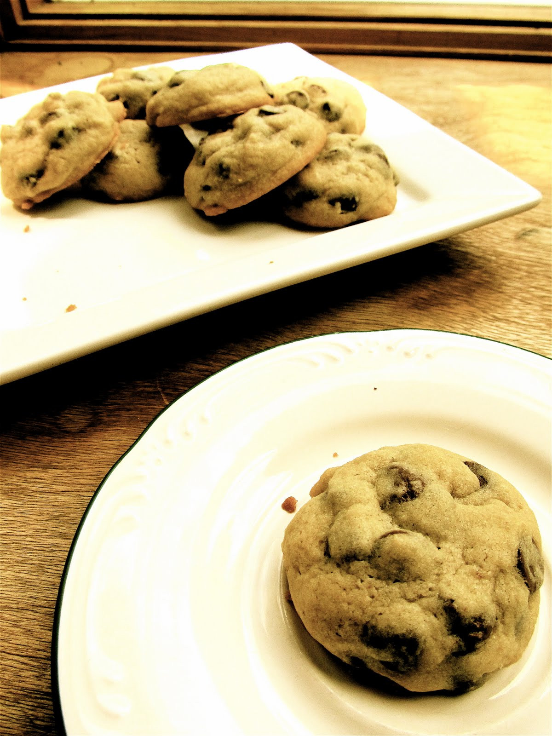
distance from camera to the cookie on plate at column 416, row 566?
203 mm.
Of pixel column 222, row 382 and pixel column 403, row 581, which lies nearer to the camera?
Looks like pixel column 403, row 581.
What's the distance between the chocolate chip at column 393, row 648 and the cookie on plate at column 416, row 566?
Around 21 mm.
